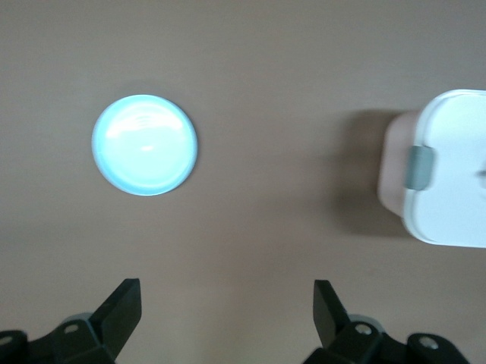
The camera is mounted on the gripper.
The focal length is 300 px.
Question: Consider the blue plate @ column 145, row 145. Is the box @ column 449, row 189 to its right or its left in the image?
Answer: right

Question: Is the blue plate @ column 145, row 145 less than 50 centimeters wide from edge to edge?
Answer: Yes

